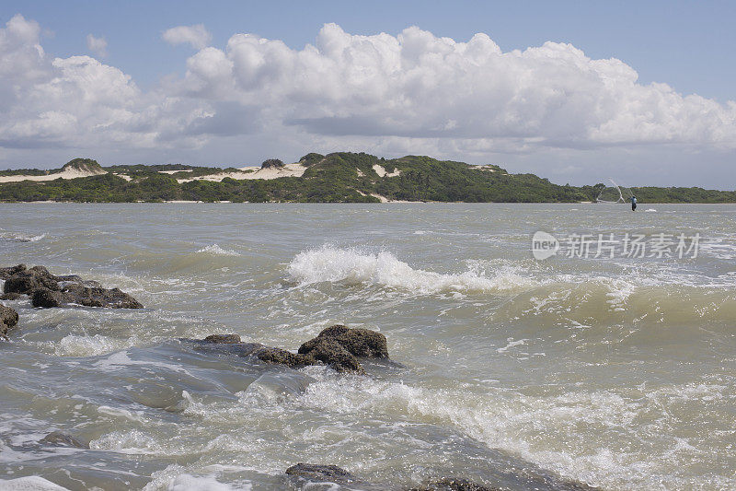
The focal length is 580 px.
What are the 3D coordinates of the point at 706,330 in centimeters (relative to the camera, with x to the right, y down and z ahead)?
(528, 132, 906)

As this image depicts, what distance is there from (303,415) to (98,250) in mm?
17404

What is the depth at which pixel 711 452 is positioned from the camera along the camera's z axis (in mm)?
4887

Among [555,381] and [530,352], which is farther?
[530,352]

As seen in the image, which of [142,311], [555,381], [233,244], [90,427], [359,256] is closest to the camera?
[90,427]

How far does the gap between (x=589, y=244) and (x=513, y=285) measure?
1314 cm

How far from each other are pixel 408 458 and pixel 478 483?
2.05 ft

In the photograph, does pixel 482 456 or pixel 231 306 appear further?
pixel 231 306

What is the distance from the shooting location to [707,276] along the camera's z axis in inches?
557

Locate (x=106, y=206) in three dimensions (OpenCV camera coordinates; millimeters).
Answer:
(-30556, -4511, 67688)

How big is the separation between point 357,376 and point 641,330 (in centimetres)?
523

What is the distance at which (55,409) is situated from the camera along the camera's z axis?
203 inches

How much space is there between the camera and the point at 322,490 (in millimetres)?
3693

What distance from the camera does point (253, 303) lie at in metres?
12.0

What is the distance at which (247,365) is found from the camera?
22.3 ft

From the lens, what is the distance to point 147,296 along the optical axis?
41.6 ft

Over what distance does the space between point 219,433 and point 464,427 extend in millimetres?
2167

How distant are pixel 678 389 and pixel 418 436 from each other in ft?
11.0

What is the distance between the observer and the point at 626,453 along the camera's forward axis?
15.8 ft

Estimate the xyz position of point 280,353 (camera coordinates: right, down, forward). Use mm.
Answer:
(-1068, 1309, 7051)

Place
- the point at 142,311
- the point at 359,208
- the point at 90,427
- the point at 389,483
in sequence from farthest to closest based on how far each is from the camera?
1. the point at 359,208
2. the point at 142,311
3. the point at 90,427
4. the point at 389,483

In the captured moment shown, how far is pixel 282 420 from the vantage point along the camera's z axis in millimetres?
5254

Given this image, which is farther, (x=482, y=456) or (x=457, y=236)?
(x=457, y=236)
